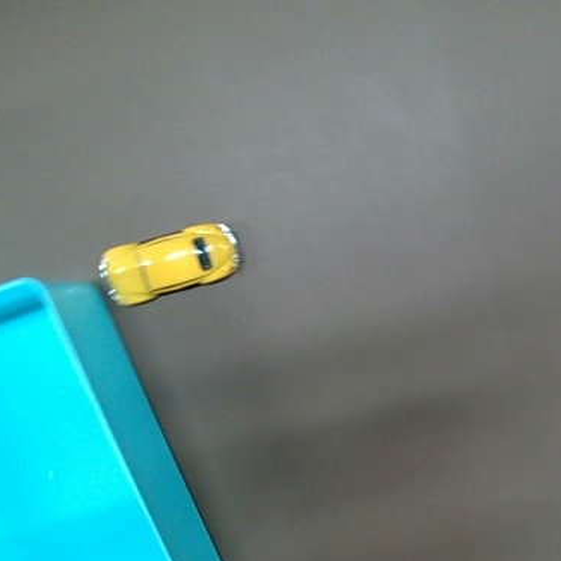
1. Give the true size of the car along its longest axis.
From one end to the other, the car is roughly 11.1 centimeters.
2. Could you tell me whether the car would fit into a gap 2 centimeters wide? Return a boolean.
False
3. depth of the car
From where the picture was taken, the car is about 46.7 centimeters away.
